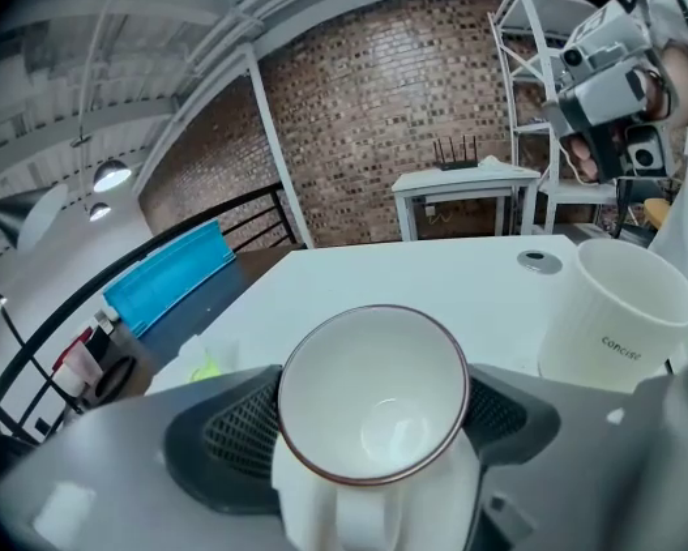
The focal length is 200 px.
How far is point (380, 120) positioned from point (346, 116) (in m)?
0.32

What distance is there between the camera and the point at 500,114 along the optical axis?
40.13 inches

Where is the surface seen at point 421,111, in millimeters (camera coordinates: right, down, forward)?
(603, -1374, 1279)

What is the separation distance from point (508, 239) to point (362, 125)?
5.921ft

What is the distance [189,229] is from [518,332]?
187.5 cm

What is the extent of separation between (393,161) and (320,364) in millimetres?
1923

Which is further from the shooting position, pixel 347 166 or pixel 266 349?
pixel 347 166

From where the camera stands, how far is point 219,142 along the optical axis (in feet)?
7.09

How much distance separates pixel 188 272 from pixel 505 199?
6.650ft

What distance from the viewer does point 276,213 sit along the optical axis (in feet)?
7.50

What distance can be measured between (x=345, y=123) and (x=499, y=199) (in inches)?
59.96

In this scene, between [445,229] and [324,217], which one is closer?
[445,229]

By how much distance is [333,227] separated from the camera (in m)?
2.26

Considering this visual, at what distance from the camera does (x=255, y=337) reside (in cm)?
26.5

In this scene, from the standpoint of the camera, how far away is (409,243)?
367 millimetres

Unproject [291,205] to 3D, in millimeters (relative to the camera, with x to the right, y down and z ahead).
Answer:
(-593, -776, 2138)

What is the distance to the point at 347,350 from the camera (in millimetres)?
88

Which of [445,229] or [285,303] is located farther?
[445,229]

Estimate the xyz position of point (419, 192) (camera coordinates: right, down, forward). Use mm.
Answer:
(411, -463, 992)

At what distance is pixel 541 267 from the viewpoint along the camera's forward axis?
0.638 ft

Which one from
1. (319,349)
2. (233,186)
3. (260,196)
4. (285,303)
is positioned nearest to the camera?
(319,349)

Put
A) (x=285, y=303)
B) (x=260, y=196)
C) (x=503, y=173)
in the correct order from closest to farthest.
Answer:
(x=285, y=303), (x=503, y=173), (x=260, y=196)

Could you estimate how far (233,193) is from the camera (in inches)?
100.48
